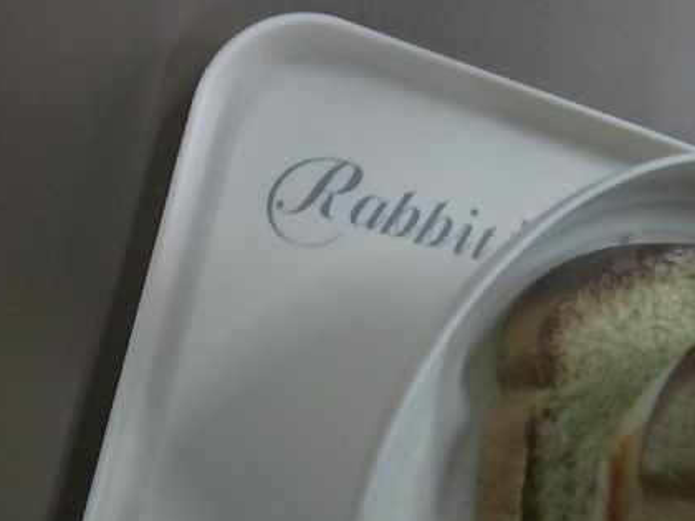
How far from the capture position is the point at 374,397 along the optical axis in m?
0.231

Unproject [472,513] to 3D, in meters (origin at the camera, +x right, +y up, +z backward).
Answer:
(0.027, -0.056, -0.176)

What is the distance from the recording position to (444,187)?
239 mm

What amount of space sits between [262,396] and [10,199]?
0.286 feet

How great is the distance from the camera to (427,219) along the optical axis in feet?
0.776

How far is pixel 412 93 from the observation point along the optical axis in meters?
0.234

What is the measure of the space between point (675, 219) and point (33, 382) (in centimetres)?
17.1

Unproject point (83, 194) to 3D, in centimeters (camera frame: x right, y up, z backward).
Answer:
(-7.1, 1.8, -20.3)

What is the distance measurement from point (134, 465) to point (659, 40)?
223mm

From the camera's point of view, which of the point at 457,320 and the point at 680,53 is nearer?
the point at 457,320

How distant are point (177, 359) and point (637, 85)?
0.593ft

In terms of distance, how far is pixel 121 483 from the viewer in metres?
0.202

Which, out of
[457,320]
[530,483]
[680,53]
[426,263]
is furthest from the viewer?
[680,53]

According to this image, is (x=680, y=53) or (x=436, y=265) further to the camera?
(x=680, y=53)

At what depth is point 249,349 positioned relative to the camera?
21.7 centimetres

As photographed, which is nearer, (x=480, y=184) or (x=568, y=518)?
(x=568, y=518)

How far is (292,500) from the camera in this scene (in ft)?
0.726

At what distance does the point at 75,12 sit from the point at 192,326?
0.092m

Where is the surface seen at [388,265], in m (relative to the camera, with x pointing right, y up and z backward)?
(0.012, -0.001, -0.232)

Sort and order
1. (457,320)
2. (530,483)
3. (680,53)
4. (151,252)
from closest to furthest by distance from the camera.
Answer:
(530,483)
(457,320)
(151,252)
(680,53)

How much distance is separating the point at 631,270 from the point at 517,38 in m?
0.109

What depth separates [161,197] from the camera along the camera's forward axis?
210 mm

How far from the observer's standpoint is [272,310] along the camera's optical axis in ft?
0.720
